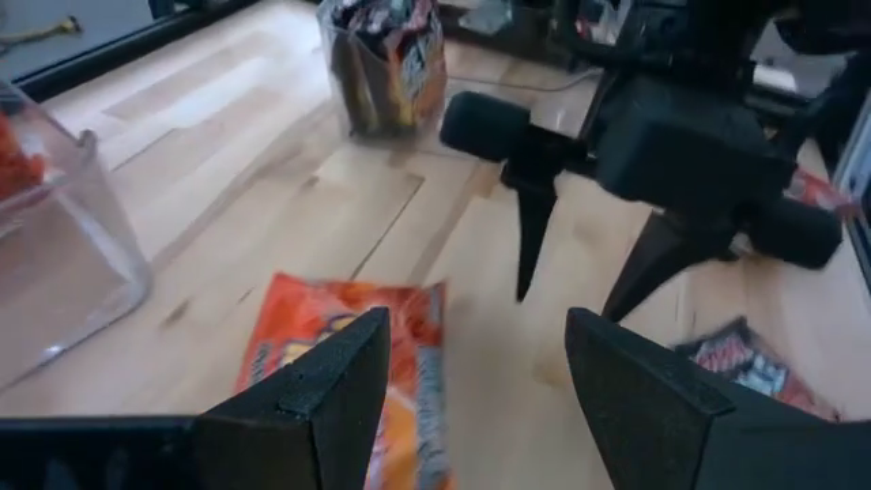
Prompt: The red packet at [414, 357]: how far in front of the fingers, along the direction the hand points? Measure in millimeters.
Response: around 96 mm

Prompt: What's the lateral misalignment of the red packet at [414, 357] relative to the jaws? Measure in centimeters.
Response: 2.3 cm left

